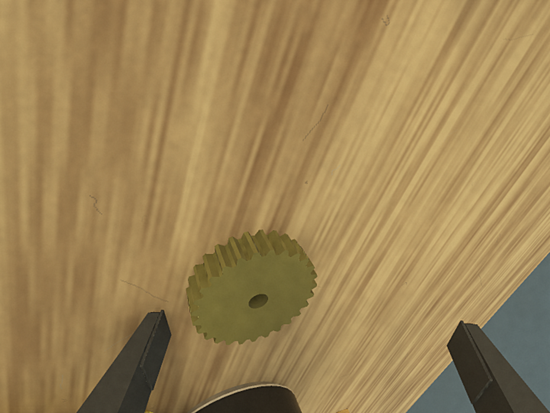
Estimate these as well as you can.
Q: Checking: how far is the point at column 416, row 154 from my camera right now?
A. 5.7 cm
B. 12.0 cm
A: B
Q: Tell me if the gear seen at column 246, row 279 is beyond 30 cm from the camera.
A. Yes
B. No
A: B
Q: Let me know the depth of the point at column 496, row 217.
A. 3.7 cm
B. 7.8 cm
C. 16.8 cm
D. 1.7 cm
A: C
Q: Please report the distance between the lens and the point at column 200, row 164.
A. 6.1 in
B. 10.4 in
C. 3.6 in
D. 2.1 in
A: C
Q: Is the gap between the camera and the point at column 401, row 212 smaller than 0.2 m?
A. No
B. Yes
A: B
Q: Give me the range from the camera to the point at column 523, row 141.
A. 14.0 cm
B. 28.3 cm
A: A
